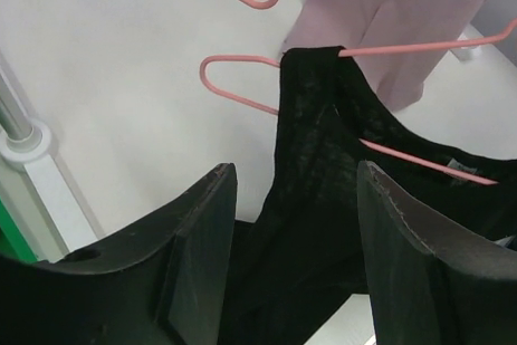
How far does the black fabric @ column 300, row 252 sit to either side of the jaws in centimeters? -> Right by 0.5 cm
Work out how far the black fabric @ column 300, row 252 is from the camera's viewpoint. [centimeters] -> 38.1 cm
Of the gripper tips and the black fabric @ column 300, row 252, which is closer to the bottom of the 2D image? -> The black fabric @ column 300, row 252
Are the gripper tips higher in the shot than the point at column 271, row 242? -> Yes
